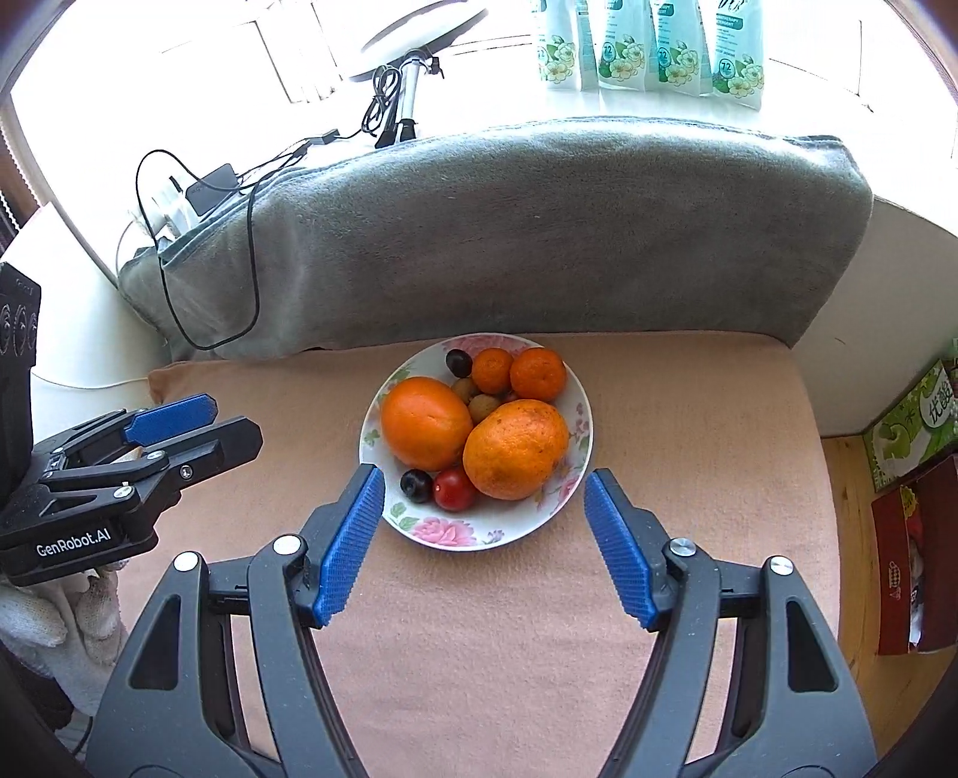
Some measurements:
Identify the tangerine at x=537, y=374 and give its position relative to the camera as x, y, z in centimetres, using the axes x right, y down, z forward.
(3.9, -0.2, 25.7)
